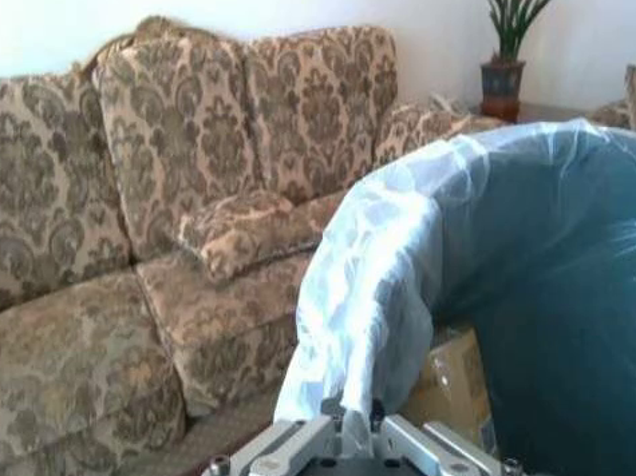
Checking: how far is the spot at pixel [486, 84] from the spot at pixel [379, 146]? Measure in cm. 106.6 cm
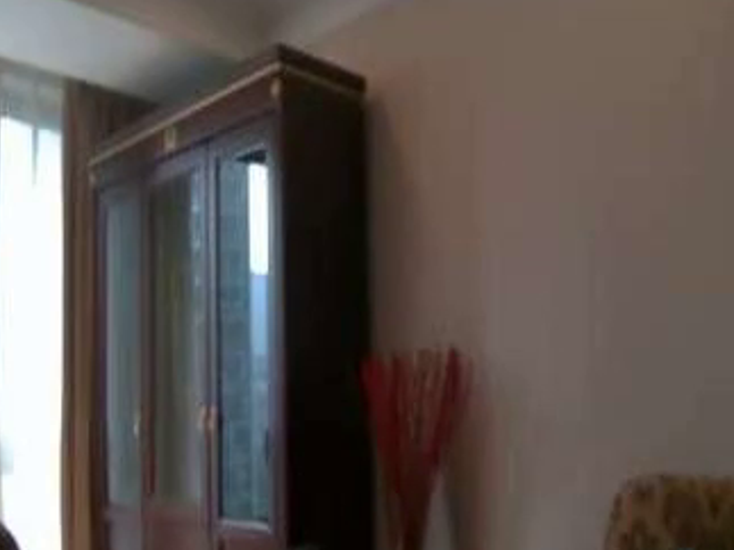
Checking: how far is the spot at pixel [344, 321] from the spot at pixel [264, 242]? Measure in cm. 36.1 cm
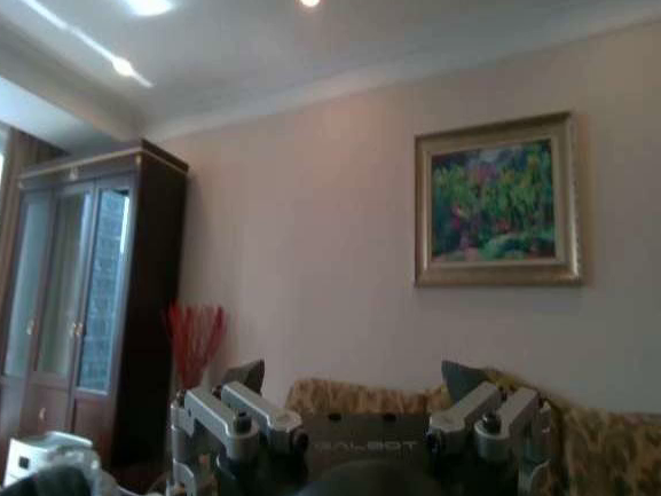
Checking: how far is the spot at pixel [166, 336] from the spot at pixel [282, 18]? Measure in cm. 180.3 cm
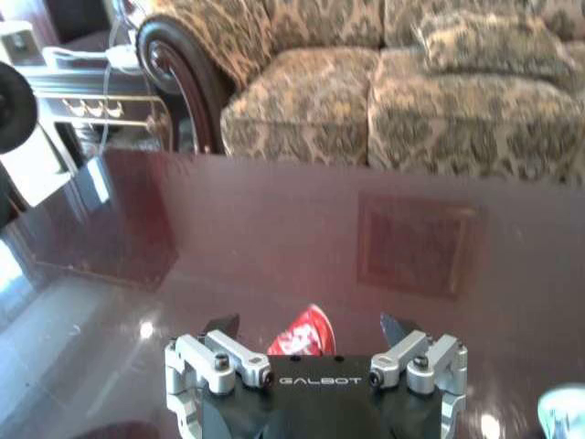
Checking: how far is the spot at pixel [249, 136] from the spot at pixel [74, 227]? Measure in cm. 61.4 cm
